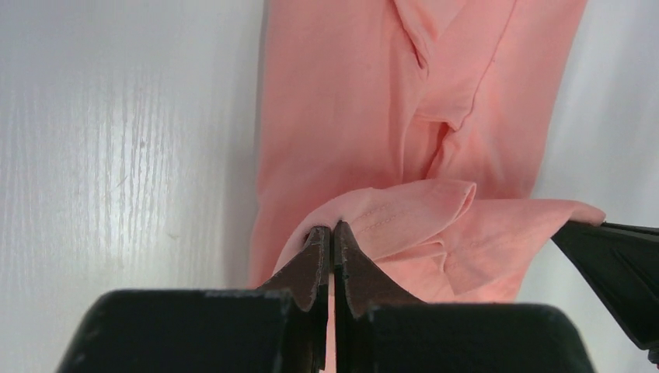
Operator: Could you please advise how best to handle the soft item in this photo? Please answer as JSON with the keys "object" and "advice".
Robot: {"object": "pink cloth", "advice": "Pinch it gently by an edge or fold, lift it slowly, and lay it flat to smooth out the creases."}
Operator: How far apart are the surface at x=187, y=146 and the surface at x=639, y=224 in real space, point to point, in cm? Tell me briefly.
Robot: Best guess: 45.6 cm.
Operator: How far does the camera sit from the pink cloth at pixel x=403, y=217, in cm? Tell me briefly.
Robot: Maybe 16.9 cm.
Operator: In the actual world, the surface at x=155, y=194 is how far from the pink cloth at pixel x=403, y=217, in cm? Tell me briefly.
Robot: Just about 13.6 cm.
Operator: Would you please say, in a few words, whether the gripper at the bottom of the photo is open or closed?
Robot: It looks closed.
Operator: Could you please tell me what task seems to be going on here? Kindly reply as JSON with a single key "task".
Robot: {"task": "folding or straightening a pink cloth on a pale surface"}
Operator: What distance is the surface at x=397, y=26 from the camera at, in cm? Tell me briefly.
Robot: 20.6 cm from the camera.
